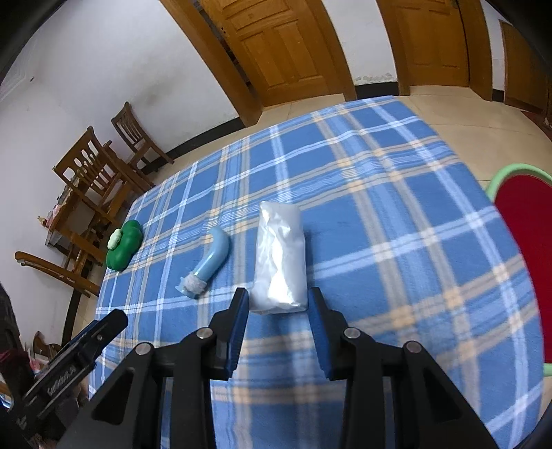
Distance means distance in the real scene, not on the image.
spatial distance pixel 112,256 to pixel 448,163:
45.7 centimetres
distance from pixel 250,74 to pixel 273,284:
205.4 centimetres
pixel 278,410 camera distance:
10.6 centimetres
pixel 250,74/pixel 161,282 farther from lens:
Pixel 250,74
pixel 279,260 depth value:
12.3 centimetres
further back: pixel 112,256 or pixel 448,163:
Pixel 112,256
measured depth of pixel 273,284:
12.0 centimetres
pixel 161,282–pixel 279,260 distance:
16.9 centimetres
